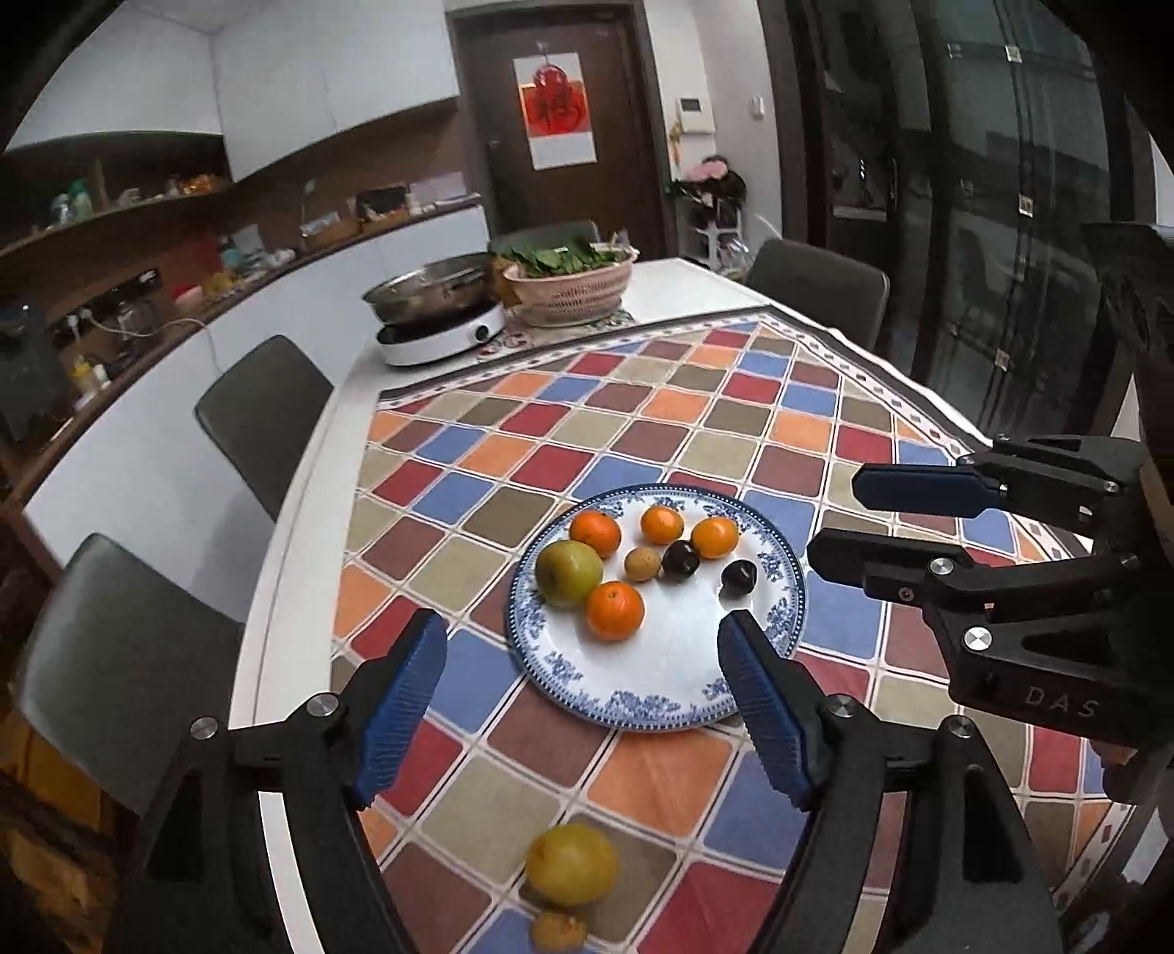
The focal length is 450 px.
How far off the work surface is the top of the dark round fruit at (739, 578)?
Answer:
Around 2.4 cm
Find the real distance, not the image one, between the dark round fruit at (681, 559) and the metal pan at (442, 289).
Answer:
Around 58.3 cm
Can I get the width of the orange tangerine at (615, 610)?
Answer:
Around 4.0 cm
